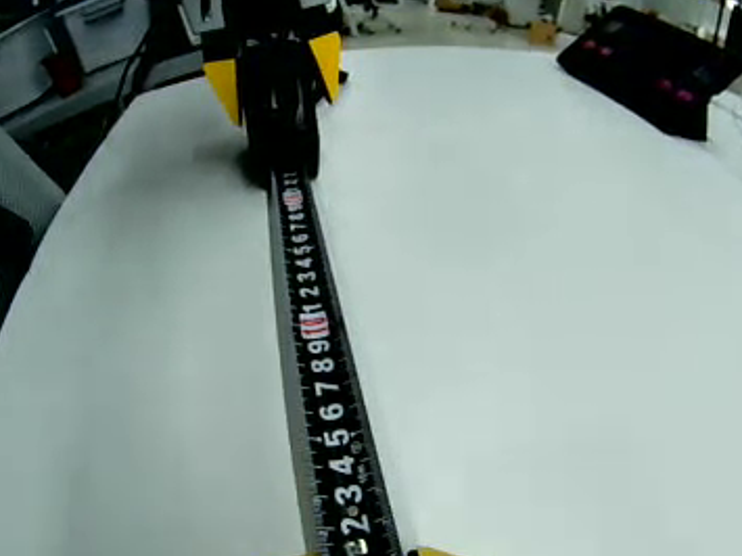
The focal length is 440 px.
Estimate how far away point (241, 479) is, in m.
0.145
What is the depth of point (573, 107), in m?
0.362
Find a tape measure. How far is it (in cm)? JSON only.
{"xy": [337, 467], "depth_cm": 13.7}
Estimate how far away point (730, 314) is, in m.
0.187
